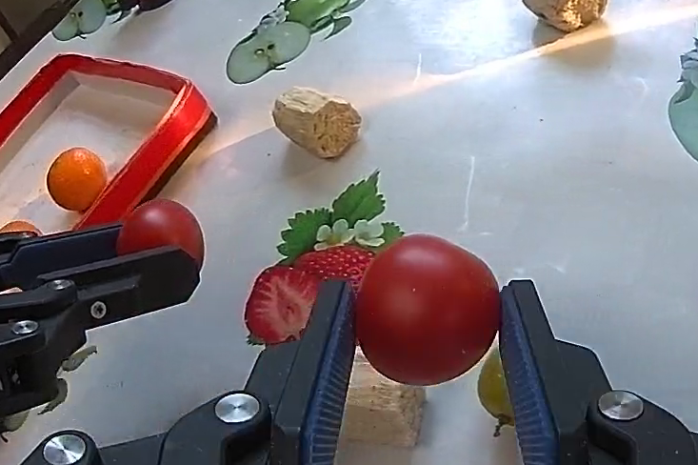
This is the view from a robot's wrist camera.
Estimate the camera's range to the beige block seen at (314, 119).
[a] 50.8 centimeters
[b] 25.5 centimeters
[b] 25.5 centimeters
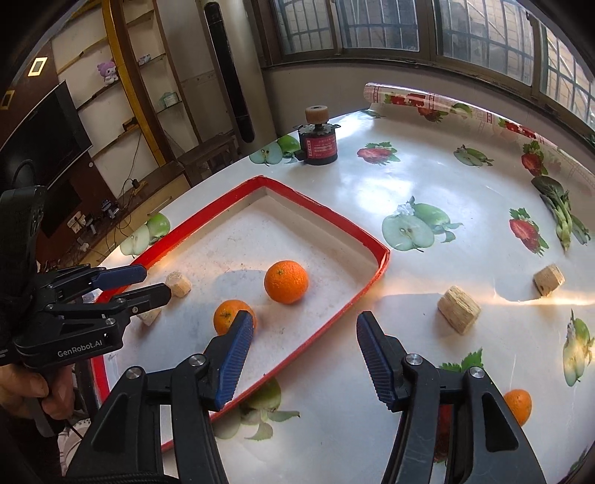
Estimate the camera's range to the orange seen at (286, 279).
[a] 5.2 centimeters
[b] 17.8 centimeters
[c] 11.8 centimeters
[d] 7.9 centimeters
[b] 17.8 centimeters
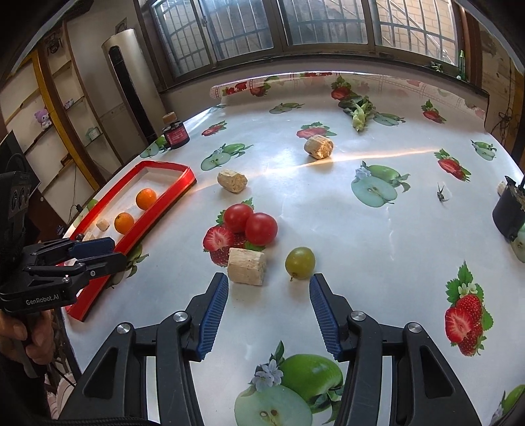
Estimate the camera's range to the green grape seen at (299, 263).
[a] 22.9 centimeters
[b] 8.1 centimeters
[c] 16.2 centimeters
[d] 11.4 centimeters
[c] 16.2 centimeters
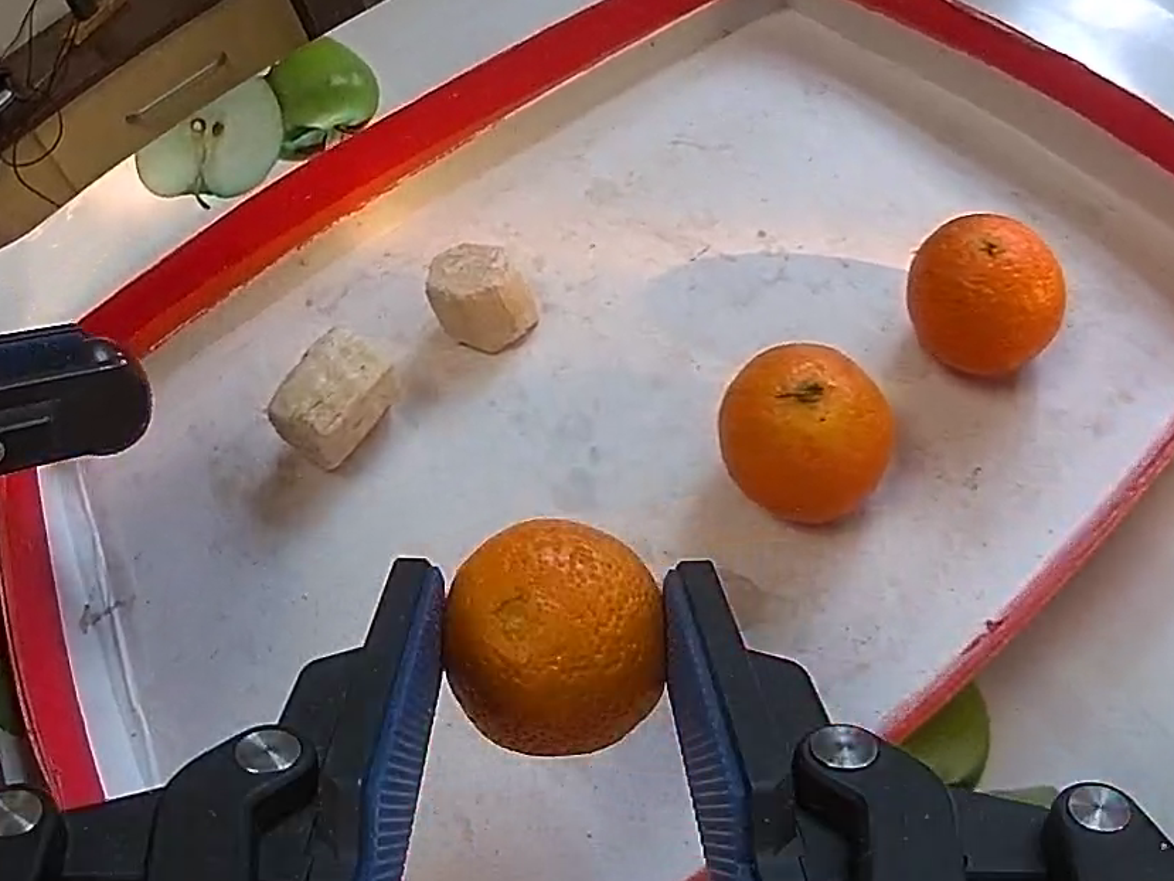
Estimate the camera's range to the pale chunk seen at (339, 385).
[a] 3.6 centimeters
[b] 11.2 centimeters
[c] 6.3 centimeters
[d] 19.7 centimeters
[d] 19.7 centimeters
